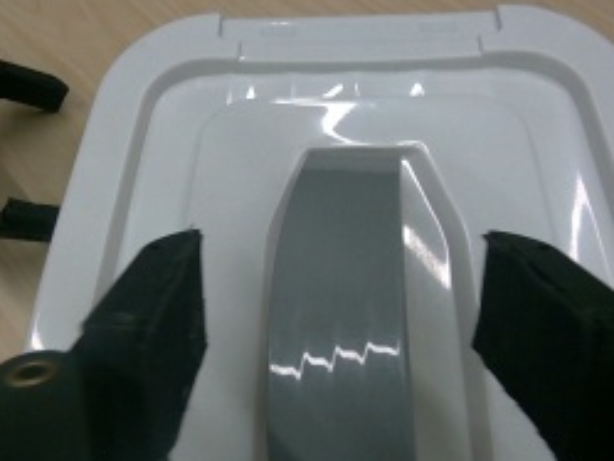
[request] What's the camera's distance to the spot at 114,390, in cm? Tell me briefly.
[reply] Measured from the camera, the spot at 114,390 is 6.9 centimeters away.
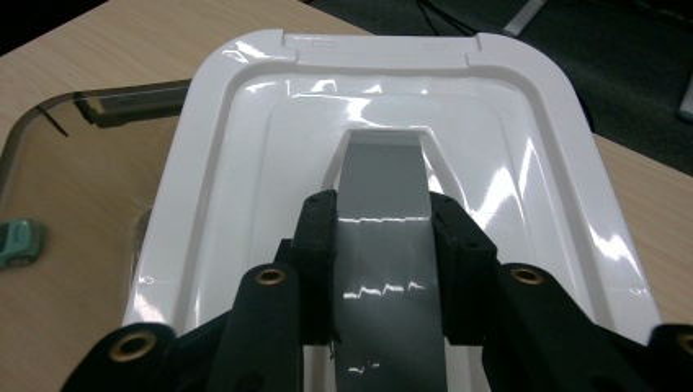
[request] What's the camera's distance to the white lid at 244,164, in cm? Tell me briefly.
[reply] Measured from the camera, the white lid at 244,164 is 14.8 centimeters away.
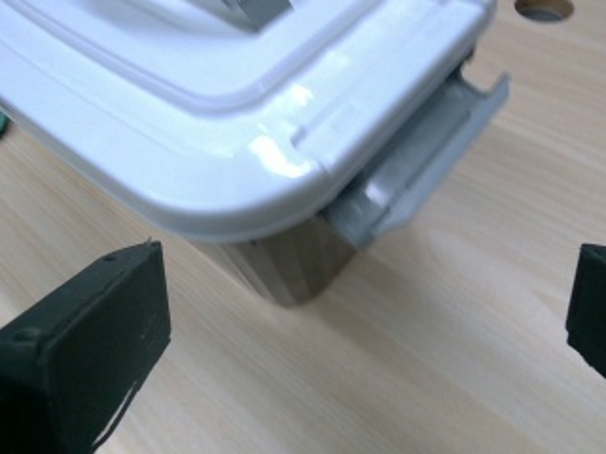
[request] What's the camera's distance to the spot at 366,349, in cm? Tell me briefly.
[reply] Measured from the camera, the spot at 366,349 is 21.4 centimeters away.
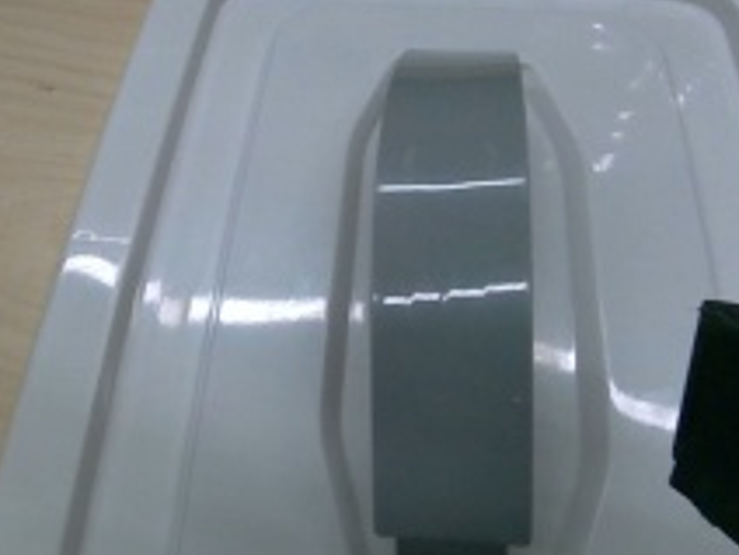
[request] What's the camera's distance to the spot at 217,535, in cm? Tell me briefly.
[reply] Measured from the camera, the spot at 217,535 is 14.4 centimeters away.
